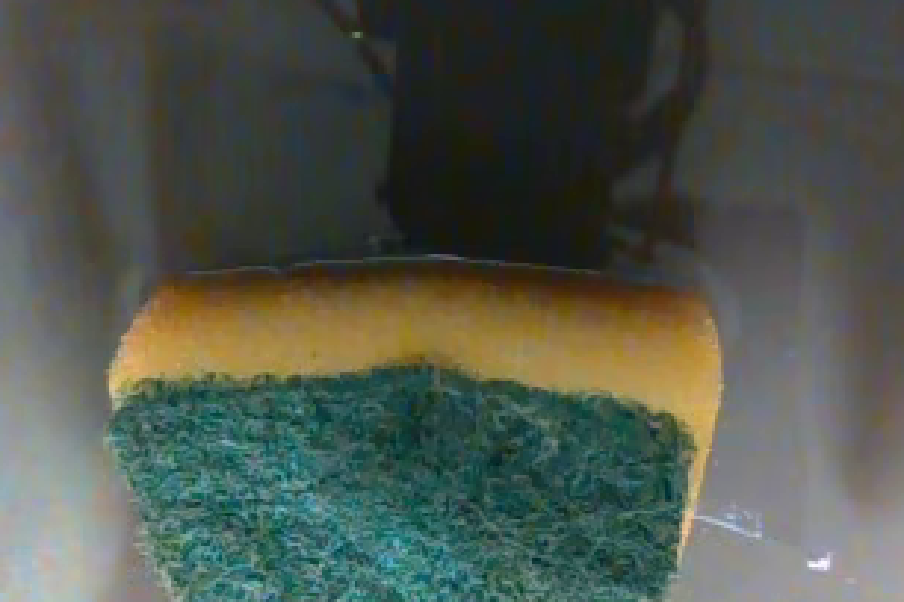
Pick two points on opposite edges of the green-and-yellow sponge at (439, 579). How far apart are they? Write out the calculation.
True span ~ 4.3 cm
Edges: (163, 579), (669, 579)
Span in pixels = 669 - 163 = 506 px
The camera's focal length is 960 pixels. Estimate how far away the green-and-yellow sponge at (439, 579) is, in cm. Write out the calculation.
Distance = focal length * true span / span in pixels = 960 * 4.3 / 506 = 8.2 cm
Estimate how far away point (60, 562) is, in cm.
11.5
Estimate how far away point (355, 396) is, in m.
0.079
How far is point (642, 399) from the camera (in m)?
0.078
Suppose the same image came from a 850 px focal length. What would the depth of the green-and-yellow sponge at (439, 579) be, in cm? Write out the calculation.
Distance = focal length * true span / span in pixels = 850 * 4.3 / 506 = 7.2 cm
